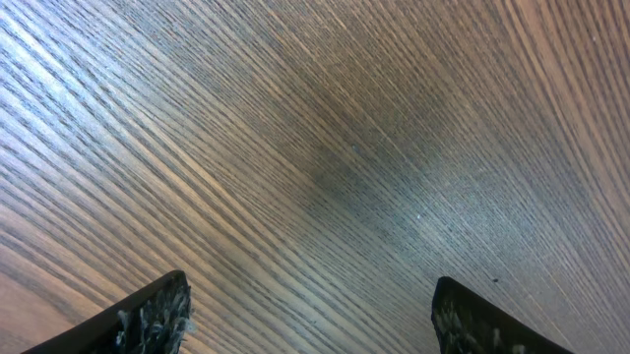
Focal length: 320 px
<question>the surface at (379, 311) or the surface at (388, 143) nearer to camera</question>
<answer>the surface at (388, 143)</answer>
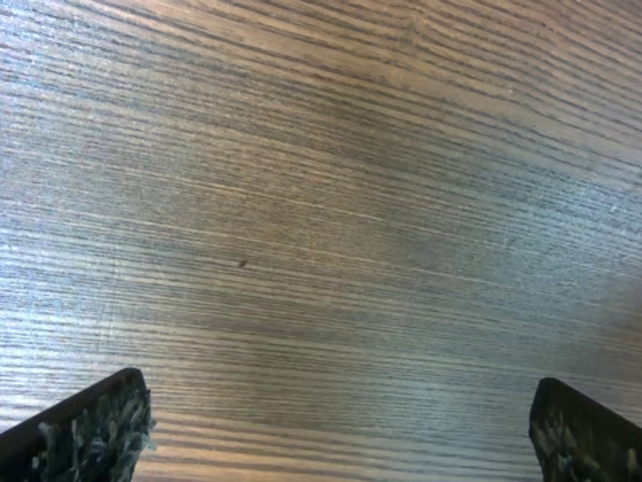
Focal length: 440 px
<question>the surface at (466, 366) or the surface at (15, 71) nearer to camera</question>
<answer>the surface at (15, 71)</answer>
